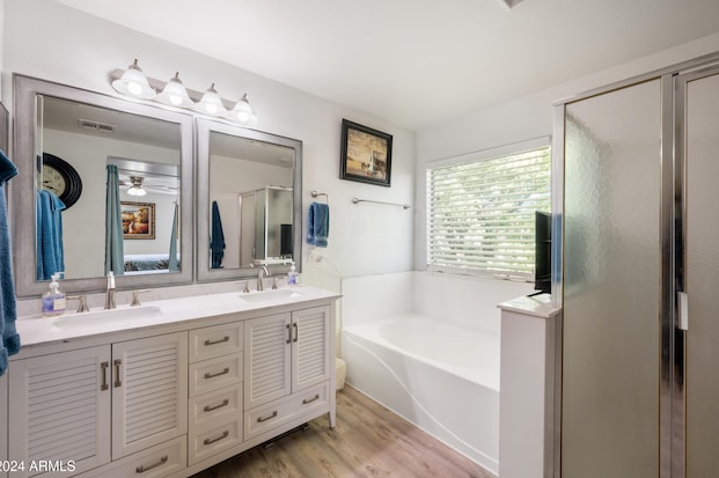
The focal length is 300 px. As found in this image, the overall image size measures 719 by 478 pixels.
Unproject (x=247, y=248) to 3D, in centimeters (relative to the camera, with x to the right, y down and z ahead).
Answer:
(-85, 7, 227)

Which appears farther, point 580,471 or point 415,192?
point 415,192

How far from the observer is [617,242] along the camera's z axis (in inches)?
53.5

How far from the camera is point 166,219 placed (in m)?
1.92

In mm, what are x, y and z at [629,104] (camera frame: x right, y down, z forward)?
(1219, -606, 1337)

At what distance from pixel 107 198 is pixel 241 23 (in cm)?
128

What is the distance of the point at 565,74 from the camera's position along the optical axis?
225 cm

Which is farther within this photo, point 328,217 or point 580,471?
point 328,217

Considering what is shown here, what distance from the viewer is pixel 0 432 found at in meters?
1.12

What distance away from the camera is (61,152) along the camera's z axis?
1.61 metres

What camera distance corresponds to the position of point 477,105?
2810 millimetres

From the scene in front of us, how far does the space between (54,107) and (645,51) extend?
354 centimetres

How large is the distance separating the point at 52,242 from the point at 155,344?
81 centimetres

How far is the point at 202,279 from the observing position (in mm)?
2042

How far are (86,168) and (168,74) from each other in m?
0.77

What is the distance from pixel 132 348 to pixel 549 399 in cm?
199

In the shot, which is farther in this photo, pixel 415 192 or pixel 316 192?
pixel 415 192

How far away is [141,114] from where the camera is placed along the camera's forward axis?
183 centimetres

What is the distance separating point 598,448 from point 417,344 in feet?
5.42

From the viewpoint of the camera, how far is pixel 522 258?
2.60 meters

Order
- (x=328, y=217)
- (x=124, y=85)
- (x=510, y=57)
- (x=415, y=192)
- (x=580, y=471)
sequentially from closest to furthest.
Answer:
1. (x=580, y=471)
2. (x=124, y=85)
3. (x=510, y=57)
4. (x=328, y=217)
5. (x=415, y=192)

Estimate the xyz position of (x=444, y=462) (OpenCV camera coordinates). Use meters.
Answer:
(0.50, 1.33, 1.75)

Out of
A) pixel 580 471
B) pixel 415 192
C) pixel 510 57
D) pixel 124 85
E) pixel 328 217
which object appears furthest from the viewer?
pixel 415 192
